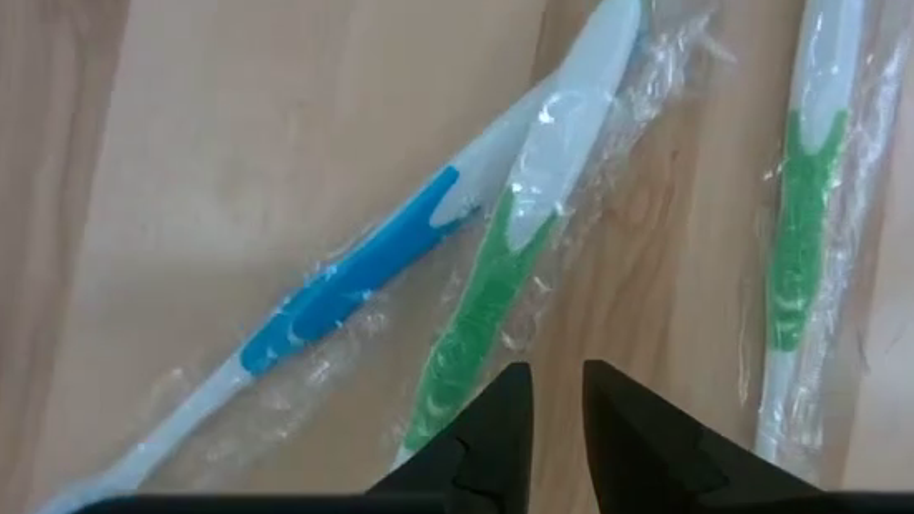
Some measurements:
Input: Are my fingertips within 3 centimetres of the toothbrush at column 566, row 126? Write 1 for yes and 0 for no.
Output: 0
